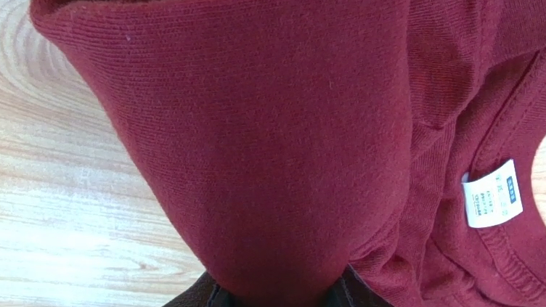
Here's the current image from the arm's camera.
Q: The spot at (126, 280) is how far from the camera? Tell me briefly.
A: Roughly 19.4 centimeters.
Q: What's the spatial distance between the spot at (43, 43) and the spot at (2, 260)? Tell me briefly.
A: Around 9.6 centimeters, point to point.
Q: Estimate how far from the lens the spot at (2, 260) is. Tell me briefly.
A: Close to 18.3 centimeters.
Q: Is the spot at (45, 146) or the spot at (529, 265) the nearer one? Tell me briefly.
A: That's the spot at (45, 146).
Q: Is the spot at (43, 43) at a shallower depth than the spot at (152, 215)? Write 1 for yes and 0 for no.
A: 1
